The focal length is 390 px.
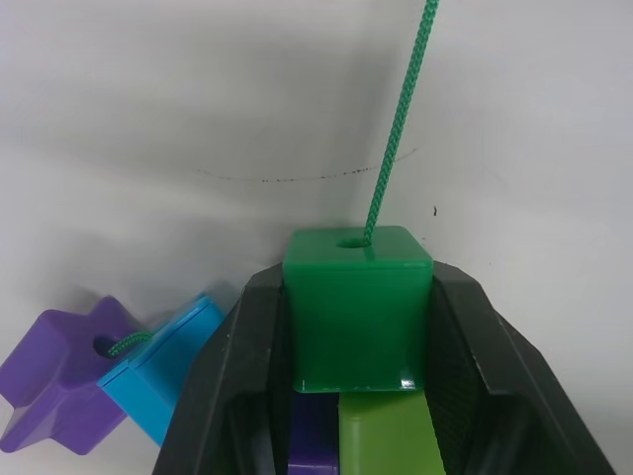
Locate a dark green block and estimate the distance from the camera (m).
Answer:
[356, 306], 0.076 m

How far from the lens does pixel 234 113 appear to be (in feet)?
0.30

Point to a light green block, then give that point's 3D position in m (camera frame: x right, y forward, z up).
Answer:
(389,435), at (0.016, 0.084, -0.043)

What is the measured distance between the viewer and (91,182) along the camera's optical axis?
10.0 cm

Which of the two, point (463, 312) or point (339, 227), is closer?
point (463, 312)

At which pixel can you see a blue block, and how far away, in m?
[162,366], 0.090 m

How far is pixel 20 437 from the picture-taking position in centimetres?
9.4

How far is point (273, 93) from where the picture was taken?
90 mm

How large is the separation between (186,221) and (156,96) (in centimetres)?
3.1

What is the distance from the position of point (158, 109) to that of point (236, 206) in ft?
0.10

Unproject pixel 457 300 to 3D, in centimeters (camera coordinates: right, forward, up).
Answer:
(2.5, 7.0, -1.1)

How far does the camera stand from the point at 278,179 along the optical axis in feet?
0.32

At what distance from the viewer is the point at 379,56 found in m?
0.09

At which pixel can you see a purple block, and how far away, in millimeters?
[59,381], 87 millimeters

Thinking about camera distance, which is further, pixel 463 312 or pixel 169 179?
pixel 169 179

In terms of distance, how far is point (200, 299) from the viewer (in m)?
0.10

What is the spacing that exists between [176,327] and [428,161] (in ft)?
0.24

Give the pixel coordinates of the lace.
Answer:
[396,129]

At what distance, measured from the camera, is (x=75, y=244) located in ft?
0.35

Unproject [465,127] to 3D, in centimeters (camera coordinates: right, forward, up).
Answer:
(3.5, 9.0, 2.6)

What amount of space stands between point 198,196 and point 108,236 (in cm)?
2.9
